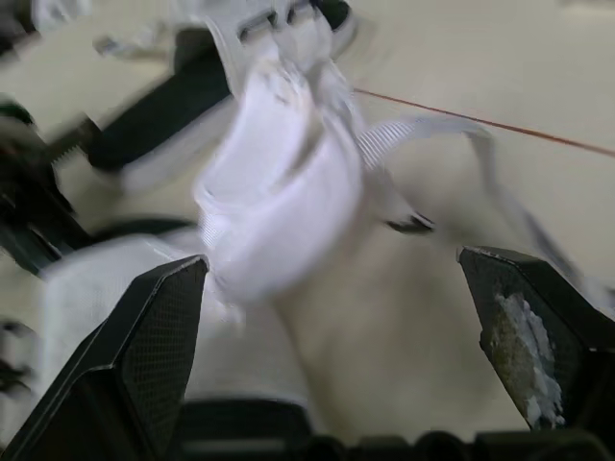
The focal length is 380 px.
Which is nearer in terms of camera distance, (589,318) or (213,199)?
(589,318)

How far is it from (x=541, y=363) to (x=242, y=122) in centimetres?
13.1

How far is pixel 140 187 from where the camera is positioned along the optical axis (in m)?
0.274

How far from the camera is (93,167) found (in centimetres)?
28.1

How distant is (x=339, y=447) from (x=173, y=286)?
47 millimetres

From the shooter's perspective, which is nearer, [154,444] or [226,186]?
[154,444]

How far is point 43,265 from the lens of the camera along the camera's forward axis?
19.4 centimetres

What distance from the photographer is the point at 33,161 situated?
0.665 ft

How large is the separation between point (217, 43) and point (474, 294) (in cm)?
24.8

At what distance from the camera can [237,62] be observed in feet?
0.871

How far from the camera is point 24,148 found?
0.204 meters

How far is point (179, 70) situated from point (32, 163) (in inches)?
5.92

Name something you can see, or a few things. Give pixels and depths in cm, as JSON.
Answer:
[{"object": "straps", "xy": [280, 193], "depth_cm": 13.4}]

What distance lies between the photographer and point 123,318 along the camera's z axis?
6.7 centimetres

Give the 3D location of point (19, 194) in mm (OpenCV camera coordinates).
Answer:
(-153, -20, 200)

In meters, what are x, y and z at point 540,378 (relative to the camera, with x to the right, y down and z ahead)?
(0.043, 0.027, 0.068)

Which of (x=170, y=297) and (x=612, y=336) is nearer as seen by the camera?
(x=612, y=336)

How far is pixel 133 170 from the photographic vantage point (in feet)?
0.886
